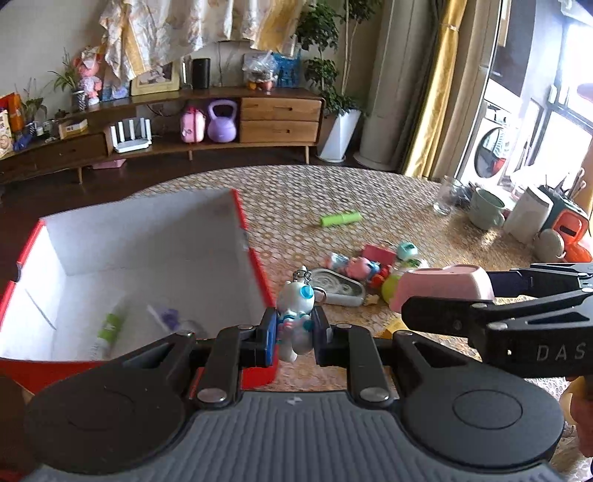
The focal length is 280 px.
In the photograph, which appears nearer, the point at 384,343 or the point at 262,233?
the point at 384,343

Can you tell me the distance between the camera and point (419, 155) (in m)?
1.64

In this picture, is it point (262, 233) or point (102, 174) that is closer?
point (262, 233)

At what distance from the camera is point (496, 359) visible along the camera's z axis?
7.0cm

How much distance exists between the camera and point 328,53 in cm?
150.9

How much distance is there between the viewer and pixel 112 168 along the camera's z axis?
156.6cm

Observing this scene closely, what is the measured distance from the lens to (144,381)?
59 millimetres

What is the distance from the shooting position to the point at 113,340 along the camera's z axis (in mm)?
252

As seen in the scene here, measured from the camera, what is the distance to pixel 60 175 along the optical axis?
4.790 ft

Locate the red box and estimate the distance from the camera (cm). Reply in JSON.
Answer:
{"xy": [259, 267], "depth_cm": 23.6}

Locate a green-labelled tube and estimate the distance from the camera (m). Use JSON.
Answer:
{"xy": [108, 327], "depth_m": 0.255}

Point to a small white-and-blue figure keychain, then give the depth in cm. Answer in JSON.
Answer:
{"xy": [296, 315], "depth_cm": 13.1}

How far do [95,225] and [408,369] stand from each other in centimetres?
36.8

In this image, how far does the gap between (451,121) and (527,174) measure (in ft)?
4.86

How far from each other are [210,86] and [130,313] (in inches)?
68.79

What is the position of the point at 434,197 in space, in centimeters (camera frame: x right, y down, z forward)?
(36.1, -12.9, 64.4)

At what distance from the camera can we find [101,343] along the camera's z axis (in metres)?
0.24

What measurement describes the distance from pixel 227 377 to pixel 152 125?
1.99m

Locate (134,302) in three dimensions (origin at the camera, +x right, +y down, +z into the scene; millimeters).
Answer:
(-203, 70, 307)

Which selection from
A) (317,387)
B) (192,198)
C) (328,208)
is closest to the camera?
(317,387)
